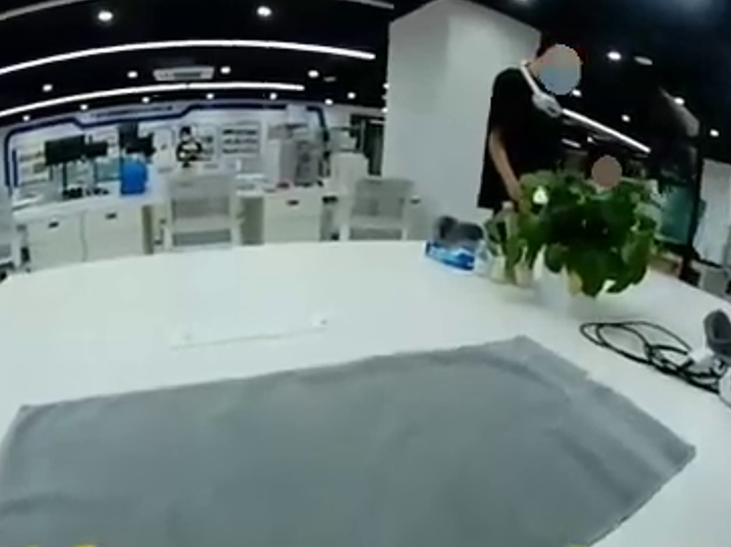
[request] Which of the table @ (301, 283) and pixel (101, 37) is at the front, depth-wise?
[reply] the table @ (301, 283)
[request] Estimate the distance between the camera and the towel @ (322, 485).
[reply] approx. 0.306m
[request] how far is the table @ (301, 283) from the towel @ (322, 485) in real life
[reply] approx. 0.563m
